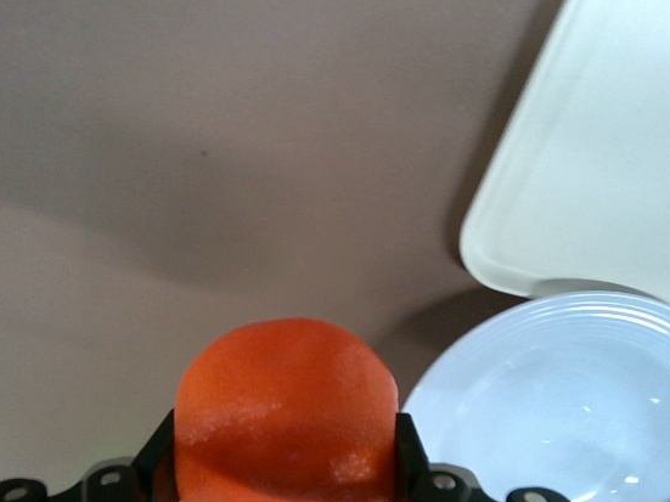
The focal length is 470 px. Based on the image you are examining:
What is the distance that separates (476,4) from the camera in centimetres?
20.6

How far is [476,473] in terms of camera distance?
32.8cm

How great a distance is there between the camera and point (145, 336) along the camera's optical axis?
0.314 meters

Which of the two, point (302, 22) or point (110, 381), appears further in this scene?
point (110, 381)

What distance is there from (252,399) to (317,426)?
0.061 feet

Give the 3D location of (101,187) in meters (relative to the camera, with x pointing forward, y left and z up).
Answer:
(0.261, 0.132, 0.036)

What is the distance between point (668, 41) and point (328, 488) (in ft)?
0.731

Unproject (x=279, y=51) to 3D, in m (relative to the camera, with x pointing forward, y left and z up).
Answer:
(0.221, 0.026, 0.092)

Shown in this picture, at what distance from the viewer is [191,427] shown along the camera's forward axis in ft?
0.412

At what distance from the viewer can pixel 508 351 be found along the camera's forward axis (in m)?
0.269

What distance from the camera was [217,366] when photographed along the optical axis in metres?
0.131

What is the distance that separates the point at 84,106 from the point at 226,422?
19.6cm

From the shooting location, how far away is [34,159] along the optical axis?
0.839ft

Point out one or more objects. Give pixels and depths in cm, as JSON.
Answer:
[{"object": "fruit", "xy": [288, 432], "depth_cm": 11.9}, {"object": "plate", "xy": [558, 417], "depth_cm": 30.6}]

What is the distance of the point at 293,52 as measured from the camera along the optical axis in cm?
22.1

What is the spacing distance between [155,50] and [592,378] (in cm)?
30.4

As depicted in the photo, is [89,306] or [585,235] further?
[89,306]
